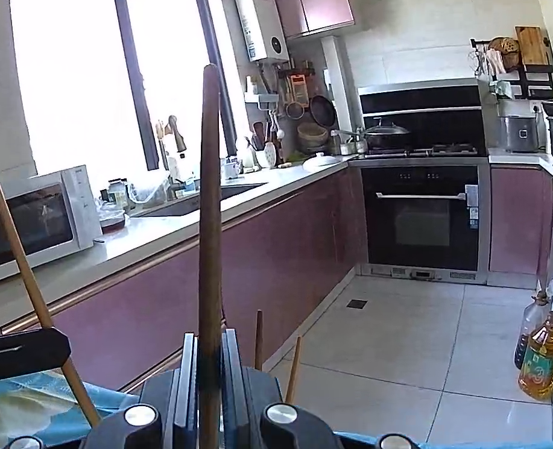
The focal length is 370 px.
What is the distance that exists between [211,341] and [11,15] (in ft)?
5.528

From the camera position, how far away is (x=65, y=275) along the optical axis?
2.630 ft

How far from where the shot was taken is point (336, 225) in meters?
2.273

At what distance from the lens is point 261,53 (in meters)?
2.416

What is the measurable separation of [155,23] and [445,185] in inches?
78.30

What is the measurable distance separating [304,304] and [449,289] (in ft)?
3.266

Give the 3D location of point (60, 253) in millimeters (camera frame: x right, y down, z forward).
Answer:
(-613, 76, 925)

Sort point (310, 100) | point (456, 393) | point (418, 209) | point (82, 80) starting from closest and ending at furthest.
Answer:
point (456, 393), point (82, 80), point (418, 209), point (310, 100)

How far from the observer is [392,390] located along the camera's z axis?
55.09 inches

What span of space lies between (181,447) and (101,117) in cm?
185.3

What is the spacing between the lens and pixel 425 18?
2275 mm

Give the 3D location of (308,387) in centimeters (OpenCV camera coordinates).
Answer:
(16.0, 70.0, 150.5)

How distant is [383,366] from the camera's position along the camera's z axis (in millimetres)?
1567

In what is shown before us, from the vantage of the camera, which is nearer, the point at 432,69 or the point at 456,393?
the point at 456,393

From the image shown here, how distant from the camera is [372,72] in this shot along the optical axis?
2.637 meters

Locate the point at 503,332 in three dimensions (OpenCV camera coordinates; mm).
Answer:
(1214, 514, 1610)

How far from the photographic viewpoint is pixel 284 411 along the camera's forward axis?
7.9 cm

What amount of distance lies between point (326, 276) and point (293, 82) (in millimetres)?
1538

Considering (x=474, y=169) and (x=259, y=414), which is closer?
(x=259, y=414)

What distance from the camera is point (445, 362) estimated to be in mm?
1501

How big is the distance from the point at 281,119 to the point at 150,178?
4.394ft

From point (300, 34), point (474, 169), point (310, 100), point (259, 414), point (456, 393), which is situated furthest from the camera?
point (310, 100)

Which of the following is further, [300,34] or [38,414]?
[300,34]
